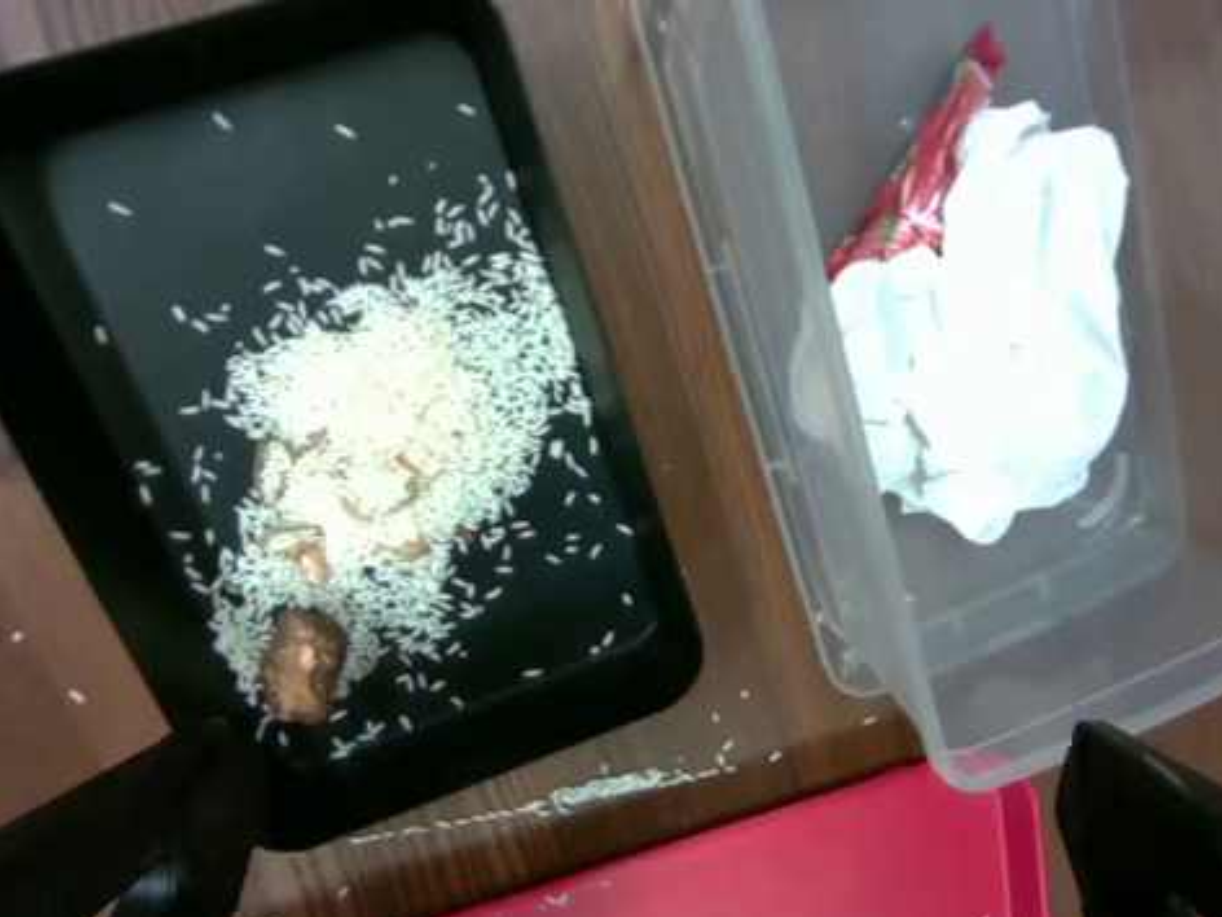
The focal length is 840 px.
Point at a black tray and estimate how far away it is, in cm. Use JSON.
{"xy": [141, 234], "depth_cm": 28.5}
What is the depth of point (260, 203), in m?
0.290
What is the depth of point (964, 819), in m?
0.420
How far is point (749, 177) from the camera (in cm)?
28.4
